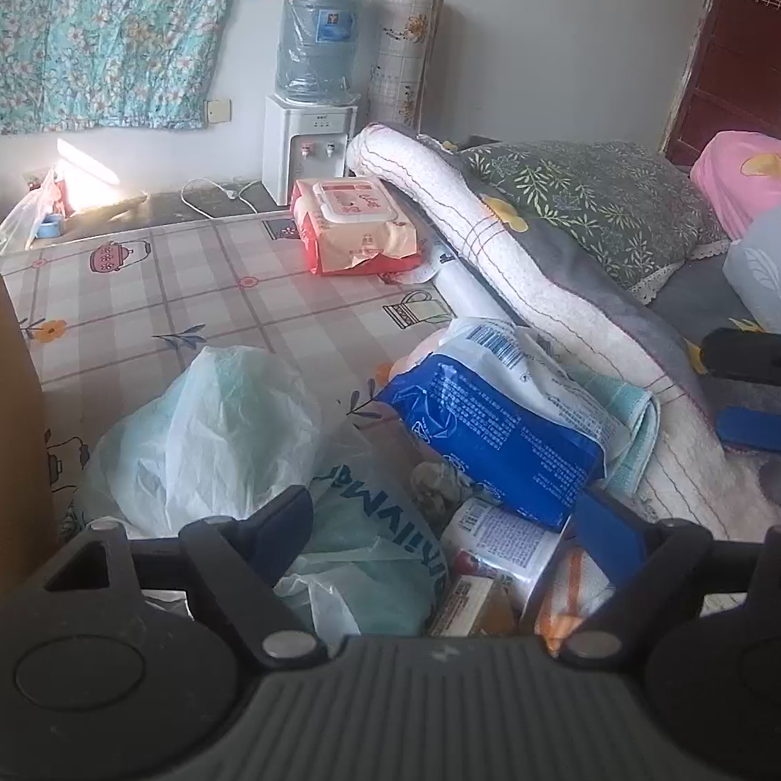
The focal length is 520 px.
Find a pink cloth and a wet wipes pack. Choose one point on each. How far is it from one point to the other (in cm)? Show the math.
Pink cloth: at (748, 174), depth ≈ 63.1 cm
Wet wipes pack: at (490, 399), depth ≈ 28.5 cm
Gap across the image ≈ 52.5 cm
Depth gap = 63.1 - 28.5 = 34.6 cm
Straight-line distance = sqrt(gap across the image^2 + depth gap^2) = sqrt(52.5^2 + 34.6^2) = 62.9 cm
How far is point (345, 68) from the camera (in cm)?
150.3
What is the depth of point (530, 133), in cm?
227.1
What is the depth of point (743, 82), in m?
2.103
